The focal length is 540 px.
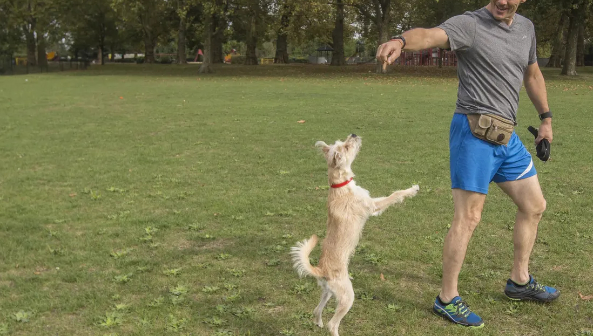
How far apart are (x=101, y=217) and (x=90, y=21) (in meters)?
54.3

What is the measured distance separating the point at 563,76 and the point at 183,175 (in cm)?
3122

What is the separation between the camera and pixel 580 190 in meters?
8.24

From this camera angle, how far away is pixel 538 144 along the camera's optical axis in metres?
4.91

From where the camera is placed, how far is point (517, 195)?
4.48 meters

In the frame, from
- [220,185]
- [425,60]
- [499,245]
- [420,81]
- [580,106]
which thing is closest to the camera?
[499,245]

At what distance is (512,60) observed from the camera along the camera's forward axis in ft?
13.6

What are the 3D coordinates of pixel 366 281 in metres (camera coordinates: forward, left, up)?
(5.30, -0.69, -1.12)

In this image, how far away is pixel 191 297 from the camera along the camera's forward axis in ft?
16.5

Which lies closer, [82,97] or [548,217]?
[548,217]

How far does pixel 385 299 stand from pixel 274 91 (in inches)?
822

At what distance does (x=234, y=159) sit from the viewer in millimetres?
10832

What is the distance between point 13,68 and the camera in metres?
49.5

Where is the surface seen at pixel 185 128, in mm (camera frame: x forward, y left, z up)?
(14550, 2965, 1068)

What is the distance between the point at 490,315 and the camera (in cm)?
457

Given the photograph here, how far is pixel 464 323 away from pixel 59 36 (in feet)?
184

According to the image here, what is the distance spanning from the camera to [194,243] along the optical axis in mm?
6406

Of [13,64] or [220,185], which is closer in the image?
[220,185]

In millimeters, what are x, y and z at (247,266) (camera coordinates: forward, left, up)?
(5716, 514, -1036)

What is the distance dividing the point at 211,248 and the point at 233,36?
53.3 metres

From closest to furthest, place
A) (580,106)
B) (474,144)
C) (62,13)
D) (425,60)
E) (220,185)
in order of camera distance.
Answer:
(474,144), (220,185), (580,106), (62,13), (425,60)

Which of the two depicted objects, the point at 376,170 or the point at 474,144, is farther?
the point at 376,170

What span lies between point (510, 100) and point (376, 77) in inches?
1221
